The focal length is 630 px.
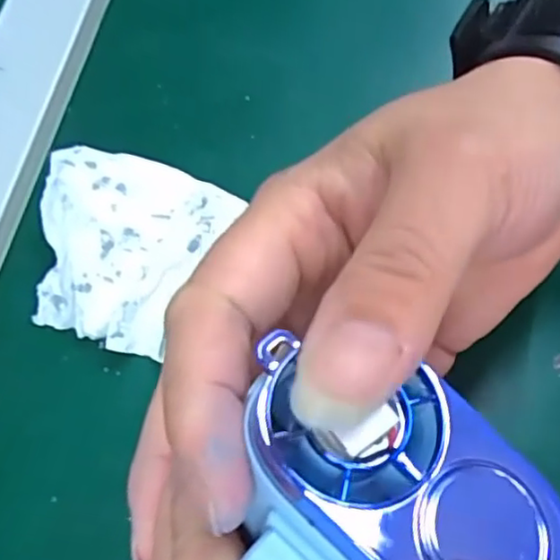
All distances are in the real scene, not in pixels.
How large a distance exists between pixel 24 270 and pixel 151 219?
0.053 meters

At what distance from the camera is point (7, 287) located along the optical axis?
278 millimetres

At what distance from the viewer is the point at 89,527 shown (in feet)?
0.798

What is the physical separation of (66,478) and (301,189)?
161 millimetres

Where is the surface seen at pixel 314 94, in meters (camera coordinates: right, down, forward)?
(0.018, -0.081, 0.285)

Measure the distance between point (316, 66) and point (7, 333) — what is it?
17.0 cm

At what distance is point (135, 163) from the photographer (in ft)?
0.902

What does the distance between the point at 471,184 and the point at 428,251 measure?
0.018m

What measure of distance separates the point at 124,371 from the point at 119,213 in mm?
62

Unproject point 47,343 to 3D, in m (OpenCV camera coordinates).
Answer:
(-0.087, 0.026, 0.266)

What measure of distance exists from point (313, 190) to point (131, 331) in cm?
12.7

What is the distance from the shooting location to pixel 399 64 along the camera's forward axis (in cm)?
29.0

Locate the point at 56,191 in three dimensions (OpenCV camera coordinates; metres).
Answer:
(-0.083, -0.033, 0.267)

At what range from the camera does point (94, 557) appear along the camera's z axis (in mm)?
240

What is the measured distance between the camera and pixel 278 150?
27.6cm

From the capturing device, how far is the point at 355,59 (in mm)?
291

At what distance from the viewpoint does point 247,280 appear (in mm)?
135

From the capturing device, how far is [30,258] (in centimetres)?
27.3
